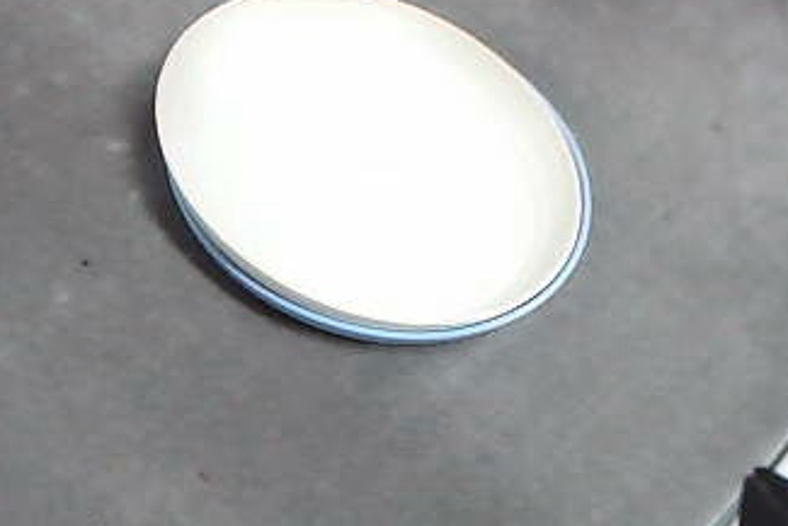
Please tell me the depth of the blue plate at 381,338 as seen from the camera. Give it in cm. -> That's 45.8 centimeters.
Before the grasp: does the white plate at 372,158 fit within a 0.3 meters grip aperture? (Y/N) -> Y
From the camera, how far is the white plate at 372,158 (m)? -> Its depth is about 0.524 meters.
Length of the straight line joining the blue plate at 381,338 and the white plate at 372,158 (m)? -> Straight line: 0.103 meters.
